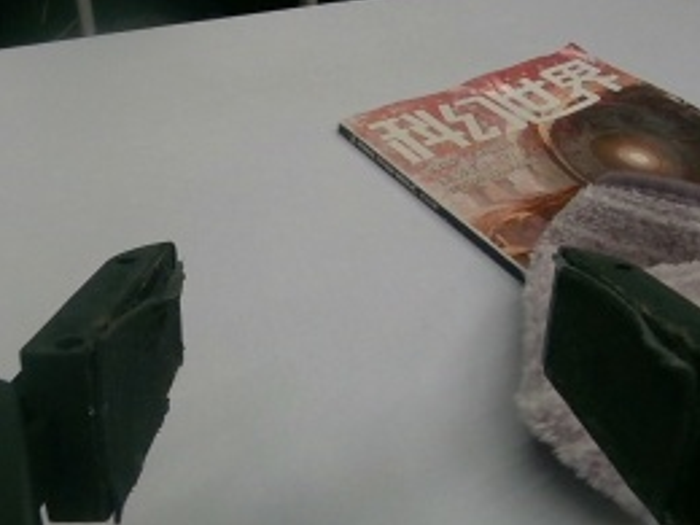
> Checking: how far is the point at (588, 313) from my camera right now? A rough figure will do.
Approximately 9 centimeters
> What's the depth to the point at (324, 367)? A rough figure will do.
Approximately 20 centimeters
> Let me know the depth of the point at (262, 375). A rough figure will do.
Approximately 19 centimeters
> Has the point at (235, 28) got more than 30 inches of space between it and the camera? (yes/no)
No
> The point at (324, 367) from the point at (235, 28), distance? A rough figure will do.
Approximately 31 centimeters
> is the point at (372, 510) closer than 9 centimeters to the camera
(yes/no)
No
